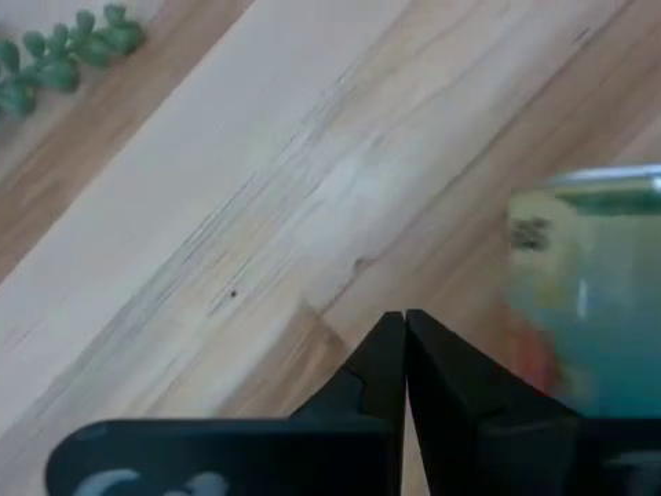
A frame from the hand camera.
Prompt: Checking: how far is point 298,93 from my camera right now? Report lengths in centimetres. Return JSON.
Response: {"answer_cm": 16.2}

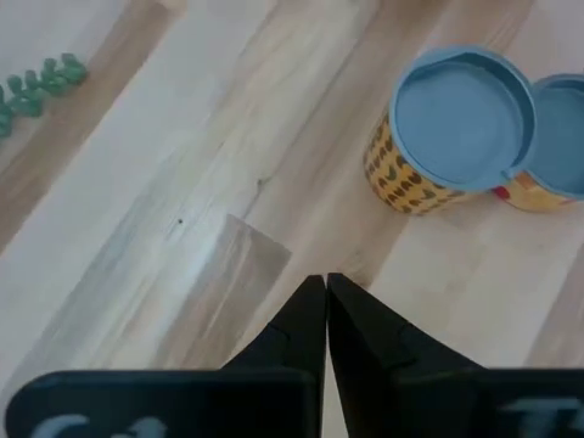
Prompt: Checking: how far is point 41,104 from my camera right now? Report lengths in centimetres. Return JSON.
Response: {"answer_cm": 21.9}

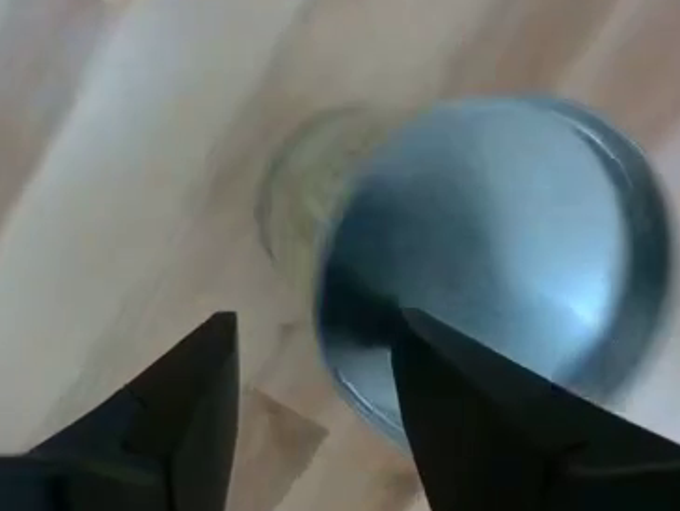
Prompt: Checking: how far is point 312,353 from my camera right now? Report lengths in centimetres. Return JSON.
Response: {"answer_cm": 21.3}

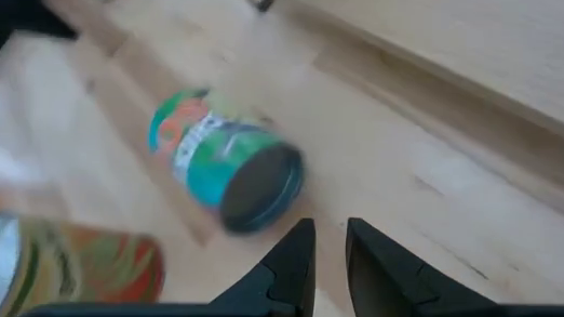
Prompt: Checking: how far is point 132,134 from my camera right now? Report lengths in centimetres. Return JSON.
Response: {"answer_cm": 34.2}

